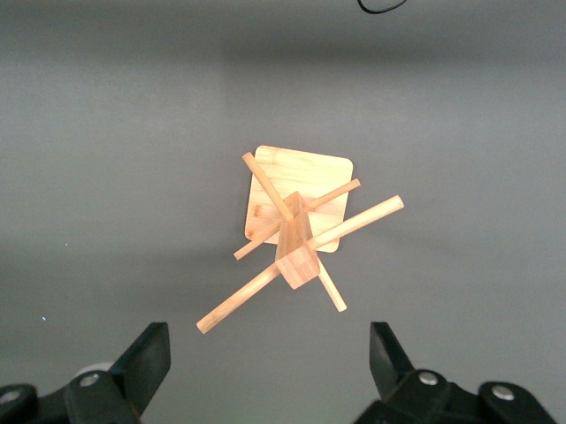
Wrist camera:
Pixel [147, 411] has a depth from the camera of 25.9 in.
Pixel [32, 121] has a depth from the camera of 22.5 in.
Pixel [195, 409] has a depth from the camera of 25.9 in.
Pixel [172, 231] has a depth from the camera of 23.6 in.
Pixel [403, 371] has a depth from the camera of 4.5 in.
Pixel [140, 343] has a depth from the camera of 5.1 in.
